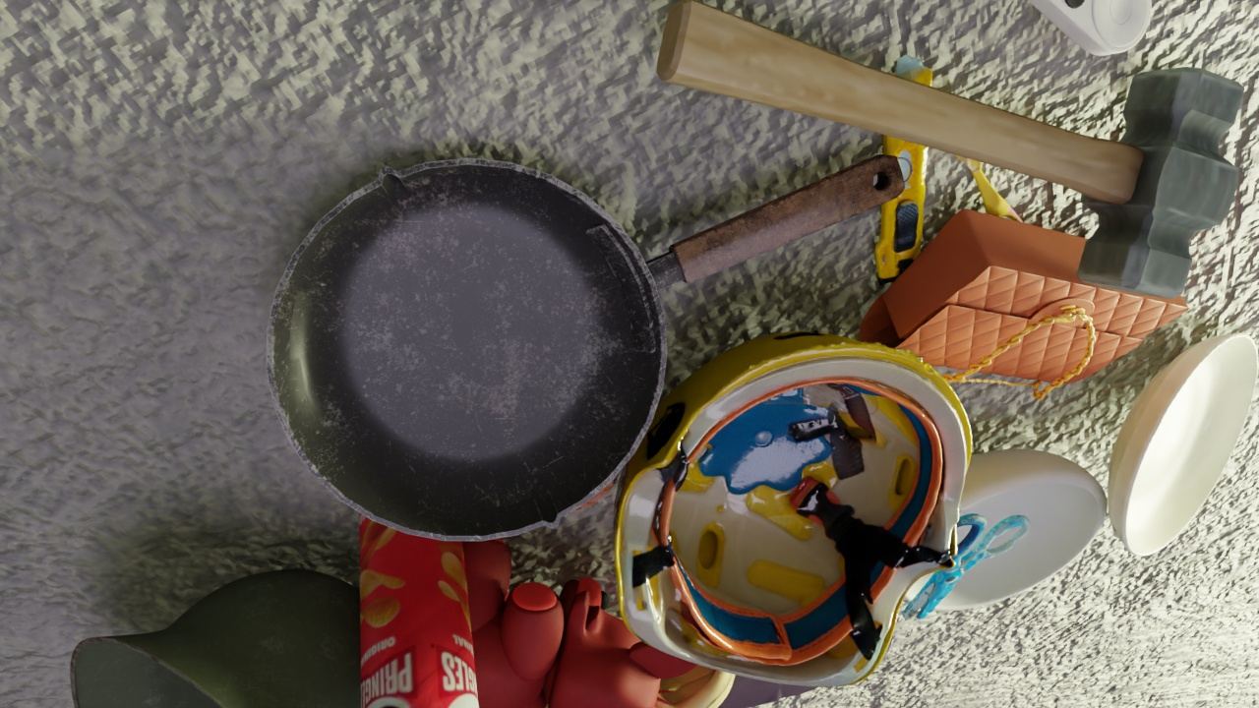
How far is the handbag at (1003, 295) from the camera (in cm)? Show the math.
Opposite edges: (861, 338), (1186, 307)
Actual span ≈ 20.7 cm
Apparent span = sqrt((1186 - 861)^2 + (338 - 307)^2) = 326 px
Focal length ≈ 900 px
Distance = focal length * actual span / apparent span = 900 * 20.7 / 326 = 57.1 cm
